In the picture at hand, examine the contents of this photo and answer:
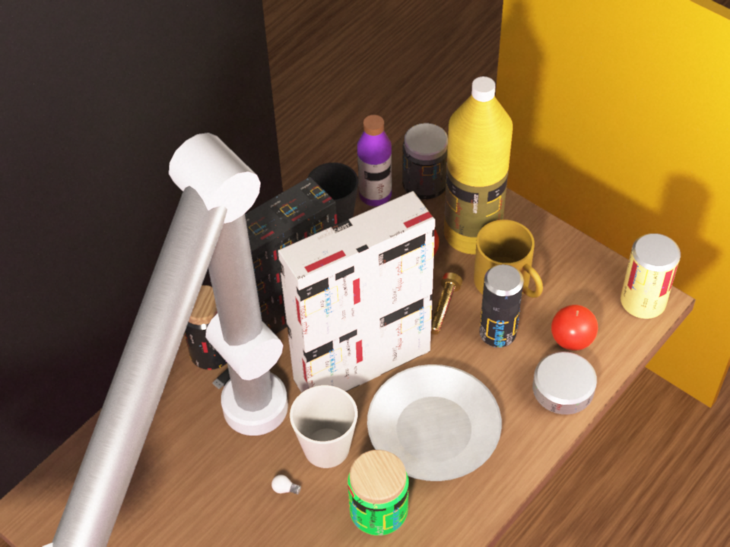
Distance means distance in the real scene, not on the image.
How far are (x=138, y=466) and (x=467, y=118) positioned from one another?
64.5 cm

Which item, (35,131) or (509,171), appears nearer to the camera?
(35,131)

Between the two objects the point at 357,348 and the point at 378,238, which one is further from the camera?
the point at 357,348

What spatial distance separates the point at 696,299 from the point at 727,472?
352mm

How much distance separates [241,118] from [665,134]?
740mm

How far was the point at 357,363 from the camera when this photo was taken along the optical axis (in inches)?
68.74

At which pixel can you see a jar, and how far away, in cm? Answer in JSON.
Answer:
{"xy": [378, 492], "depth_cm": 158.0}

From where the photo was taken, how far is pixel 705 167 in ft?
6.784

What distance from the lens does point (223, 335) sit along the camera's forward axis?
160.3 cm

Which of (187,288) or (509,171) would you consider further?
(509,171)

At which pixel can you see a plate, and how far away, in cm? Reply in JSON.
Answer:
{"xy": [435, 422], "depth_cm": 175.1}

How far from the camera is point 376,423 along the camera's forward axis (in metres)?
1.735

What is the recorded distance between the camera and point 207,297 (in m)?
1.733

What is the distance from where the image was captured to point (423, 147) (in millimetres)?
1918

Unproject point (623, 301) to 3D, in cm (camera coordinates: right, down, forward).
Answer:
(37.3, 4.0, 185.4)

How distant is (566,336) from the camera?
1783 millimetres

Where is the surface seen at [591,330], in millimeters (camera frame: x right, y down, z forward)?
(314, 79, 1783)

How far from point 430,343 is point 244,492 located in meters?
0.335

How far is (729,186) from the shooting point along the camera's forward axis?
2058mm
